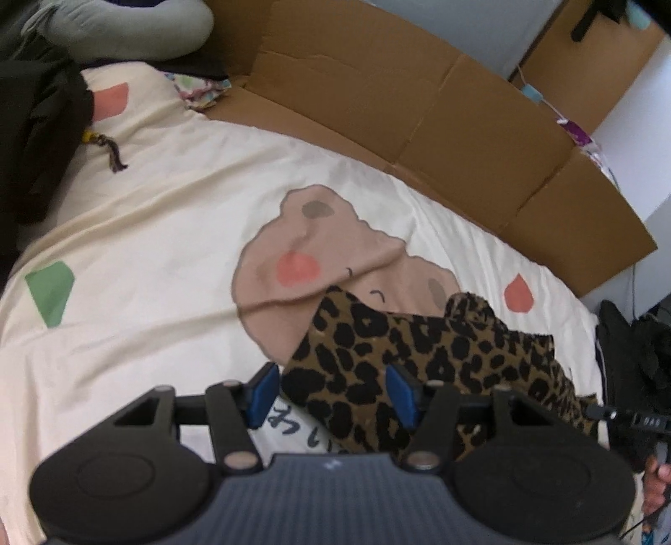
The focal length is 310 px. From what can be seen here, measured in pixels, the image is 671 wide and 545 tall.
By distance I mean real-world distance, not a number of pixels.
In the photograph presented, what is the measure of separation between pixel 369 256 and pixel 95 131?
1.002ft

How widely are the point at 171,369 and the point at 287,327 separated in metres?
0.089

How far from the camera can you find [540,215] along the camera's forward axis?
0.424 meters

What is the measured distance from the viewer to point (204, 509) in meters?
0.042

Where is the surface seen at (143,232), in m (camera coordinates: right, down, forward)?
(-0.152, -0.044, 0.215)

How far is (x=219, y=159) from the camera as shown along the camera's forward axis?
284mm

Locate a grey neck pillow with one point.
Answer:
(125, 29)

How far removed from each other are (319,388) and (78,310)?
18.1 centimetres

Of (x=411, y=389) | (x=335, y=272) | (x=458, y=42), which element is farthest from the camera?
(x=458, y=42)

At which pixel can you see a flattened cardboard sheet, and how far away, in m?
(419, 105), 0.396 m

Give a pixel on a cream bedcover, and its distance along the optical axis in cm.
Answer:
[146, 234], 21.6 cm

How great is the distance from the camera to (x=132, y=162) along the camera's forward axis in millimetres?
239

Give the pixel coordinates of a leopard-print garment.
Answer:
[419, 356]

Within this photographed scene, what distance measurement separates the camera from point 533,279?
0.413 metres

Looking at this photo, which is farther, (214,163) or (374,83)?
(374,83)

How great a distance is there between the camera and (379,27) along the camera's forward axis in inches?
12.85

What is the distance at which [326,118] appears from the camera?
468 mm

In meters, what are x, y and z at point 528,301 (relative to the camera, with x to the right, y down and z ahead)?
(0.276, 0.020, 0.380)

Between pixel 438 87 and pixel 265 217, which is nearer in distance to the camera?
pixel 265 217

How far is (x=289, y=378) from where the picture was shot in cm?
19.7

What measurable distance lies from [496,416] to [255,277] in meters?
0.198
